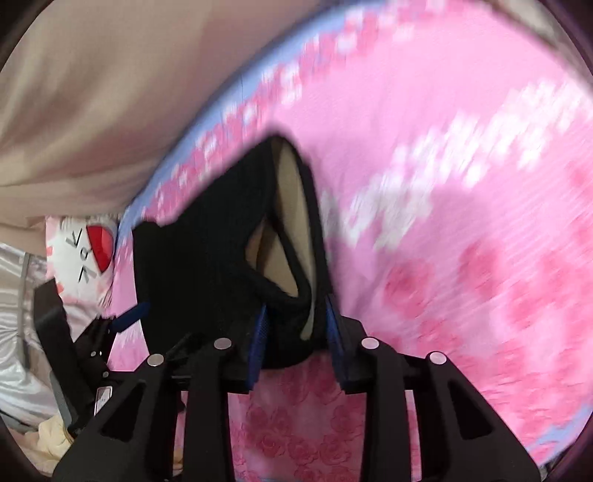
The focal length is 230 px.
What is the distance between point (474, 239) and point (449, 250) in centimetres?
2.1

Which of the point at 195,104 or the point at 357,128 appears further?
the point at 195,104

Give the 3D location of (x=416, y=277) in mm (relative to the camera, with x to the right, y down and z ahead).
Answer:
(81, 25, 135)

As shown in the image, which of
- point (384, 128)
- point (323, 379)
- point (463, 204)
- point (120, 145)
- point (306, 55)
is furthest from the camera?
point (120, 145)

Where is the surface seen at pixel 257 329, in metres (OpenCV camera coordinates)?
(-0.016, 0.038, 0.091)

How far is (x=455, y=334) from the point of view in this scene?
0.108 m

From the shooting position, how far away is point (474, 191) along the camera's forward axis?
12.1cm

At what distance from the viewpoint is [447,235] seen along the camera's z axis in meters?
0.128

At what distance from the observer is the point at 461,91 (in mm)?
132

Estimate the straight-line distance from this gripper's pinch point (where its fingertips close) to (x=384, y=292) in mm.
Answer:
63

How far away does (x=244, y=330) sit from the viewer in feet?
0.294

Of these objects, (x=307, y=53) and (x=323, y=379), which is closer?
(x=323, y=379)

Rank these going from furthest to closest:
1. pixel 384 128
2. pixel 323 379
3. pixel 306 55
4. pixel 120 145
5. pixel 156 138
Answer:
1. pixel 156 138
2. pixel 120 145
3. pixel 306 55
4. pixel 384 128
5. pixel 323 379

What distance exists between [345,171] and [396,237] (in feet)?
0.247

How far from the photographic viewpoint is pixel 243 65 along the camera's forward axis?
1.072ft

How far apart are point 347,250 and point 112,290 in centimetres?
89.7

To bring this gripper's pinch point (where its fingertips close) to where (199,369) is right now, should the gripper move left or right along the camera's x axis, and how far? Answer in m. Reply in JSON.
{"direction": "left", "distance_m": 0.033}

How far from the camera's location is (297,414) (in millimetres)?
151

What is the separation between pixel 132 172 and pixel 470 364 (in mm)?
719

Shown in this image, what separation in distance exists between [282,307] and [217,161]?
29.2 centimetres

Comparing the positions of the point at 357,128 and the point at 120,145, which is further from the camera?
the point at 120,145

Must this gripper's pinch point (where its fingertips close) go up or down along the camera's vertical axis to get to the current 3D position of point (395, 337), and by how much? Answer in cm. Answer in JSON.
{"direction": "down", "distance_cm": 2.9}

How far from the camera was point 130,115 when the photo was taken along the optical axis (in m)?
0.289

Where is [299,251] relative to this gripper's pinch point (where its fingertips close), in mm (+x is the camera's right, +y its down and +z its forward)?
(1, -30, 10)

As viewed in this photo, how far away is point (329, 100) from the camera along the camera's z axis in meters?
0.222

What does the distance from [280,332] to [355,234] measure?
9.4 cm

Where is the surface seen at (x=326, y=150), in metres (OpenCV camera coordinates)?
(0.031, -0.086, 0.207)
